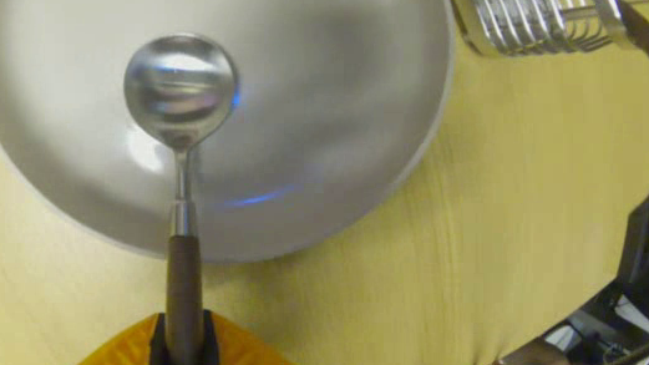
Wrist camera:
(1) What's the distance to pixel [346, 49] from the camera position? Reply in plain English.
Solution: Depth: 17.8 centimeters.
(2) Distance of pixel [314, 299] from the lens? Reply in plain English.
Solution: Close to 20.3 centimeters.
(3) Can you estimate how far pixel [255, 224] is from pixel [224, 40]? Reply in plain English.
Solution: I get 9.1 centimeters.
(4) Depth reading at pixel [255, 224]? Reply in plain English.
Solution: Pixel [255, 224] sits about 16.7 centimeters away.
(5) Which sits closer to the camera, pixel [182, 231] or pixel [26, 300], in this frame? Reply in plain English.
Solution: Pixel [182, 231] is closer to the camera.
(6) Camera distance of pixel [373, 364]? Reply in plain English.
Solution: 22.5 centimeters, roughly.
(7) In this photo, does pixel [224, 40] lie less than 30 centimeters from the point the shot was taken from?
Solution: Yes
